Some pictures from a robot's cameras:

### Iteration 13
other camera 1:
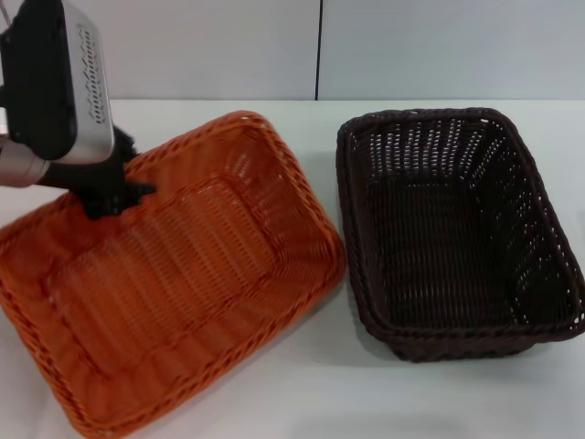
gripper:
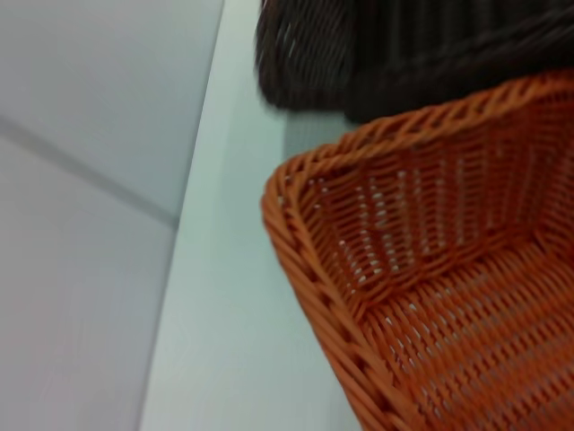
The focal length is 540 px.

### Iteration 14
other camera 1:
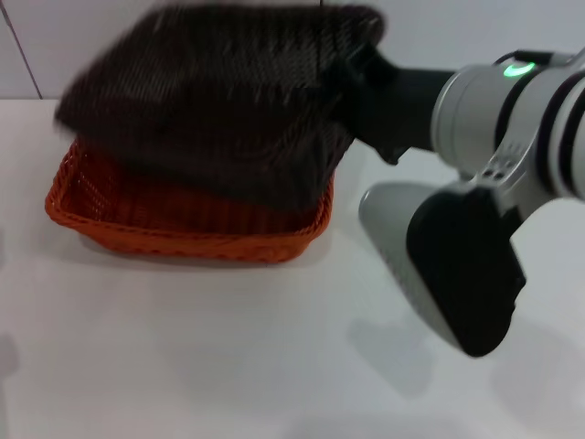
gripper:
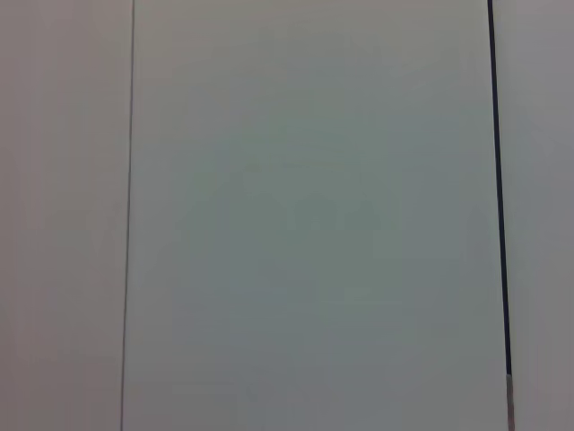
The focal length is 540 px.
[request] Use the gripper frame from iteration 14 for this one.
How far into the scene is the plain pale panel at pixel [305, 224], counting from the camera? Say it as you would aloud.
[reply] Fifty-one centimetres
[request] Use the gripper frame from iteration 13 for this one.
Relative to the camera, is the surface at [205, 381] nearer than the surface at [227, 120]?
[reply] Yes
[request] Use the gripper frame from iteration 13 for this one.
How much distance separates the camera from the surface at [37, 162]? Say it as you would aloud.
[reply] Thirty-eight centimetres
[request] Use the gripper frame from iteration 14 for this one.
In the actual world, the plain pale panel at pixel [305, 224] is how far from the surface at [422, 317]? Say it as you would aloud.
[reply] Thirteen centimetres
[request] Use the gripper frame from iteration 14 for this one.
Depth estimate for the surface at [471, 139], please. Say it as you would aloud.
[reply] Forty-six centimetres
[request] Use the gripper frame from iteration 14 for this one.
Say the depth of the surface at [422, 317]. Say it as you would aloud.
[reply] Forty-seven centimetres
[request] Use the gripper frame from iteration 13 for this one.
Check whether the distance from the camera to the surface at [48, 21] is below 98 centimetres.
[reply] Yes
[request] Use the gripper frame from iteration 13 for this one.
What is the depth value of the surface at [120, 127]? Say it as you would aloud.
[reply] Forty-five centimetres
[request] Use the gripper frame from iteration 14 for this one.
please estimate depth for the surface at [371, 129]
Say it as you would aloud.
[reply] Forty-nine centimetres
